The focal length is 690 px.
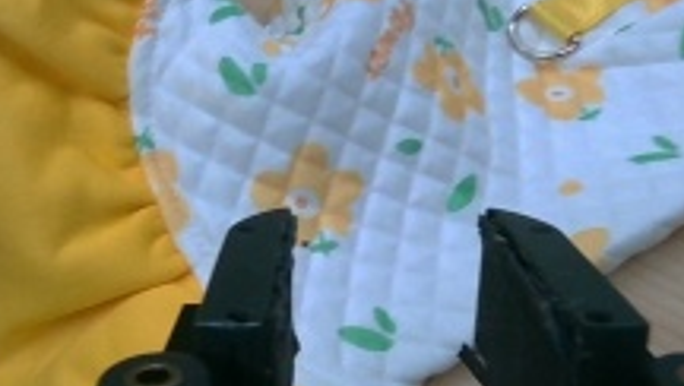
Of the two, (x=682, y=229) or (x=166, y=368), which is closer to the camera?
(x=166, y=368)

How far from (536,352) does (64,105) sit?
15.9 centimetres

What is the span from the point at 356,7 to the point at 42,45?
0.297 feet

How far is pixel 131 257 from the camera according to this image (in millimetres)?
188

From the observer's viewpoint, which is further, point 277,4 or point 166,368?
point 277,4

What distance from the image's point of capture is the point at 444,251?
19.2 cm

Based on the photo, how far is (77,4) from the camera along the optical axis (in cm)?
19.9

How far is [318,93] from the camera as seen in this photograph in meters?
0.200

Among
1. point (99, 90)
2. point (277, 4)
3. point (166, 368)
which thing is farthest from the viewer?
point (277, 4)

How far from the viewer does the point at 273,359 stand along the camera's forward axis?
0.246 ft

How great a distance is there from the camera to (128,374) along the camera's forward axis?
6.8 cm

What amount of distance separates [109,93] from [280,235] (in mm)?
128

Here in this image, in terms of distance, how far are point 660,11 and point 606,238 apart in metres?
0.101

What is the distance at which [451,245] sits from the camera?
19.3cm

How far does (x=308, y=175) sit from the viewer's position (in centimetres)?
20.1

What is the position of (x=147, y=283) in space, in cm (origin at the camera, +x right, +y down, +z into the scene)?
(-5.4, 2.5, 18.9)

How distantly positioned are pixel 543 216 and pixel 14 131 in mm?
147

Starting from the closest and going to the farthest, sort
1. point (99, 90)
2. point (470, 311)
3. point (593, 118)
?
point (470, 311), point (99, 90), point (593, 118)

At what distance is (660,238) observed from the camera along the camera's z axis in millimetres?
192

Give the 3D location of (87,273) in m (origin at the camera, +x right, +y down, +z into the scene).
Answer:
(-0.068, 0.022, 0.182)

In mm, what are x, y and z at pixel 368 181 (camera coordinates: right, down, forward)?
(8, -3, 205)

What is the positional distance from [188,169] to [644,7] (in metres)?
0.166

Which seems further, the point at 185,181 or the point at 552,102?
the point at 552,102
